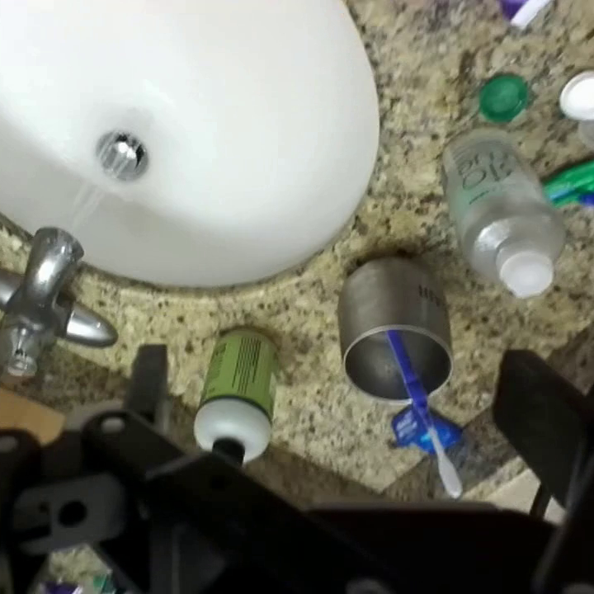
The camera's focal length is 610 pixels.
Would you say the pump bottle is wider than 4 cm? Answer: Yes
Report the depth value at the pump bottle. No need to be exact. Answer: 54 cm
